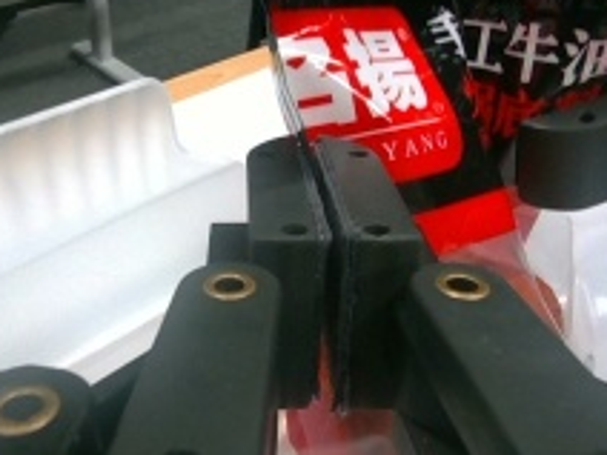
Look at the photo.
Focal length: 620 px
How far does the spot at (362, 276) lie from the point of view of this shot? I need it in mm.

around 81 mm

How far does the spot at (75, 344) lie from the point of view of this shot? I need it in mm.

around 241 mm

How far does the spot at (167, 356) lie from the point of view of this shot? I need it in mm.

around 64 mm

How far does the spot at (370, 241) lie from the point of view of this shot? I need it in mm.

around 79 mm

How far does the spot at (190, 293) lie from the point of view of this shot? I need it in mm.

around 74 mm

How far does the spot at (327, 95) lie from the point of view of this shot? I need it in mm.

around 107 mm

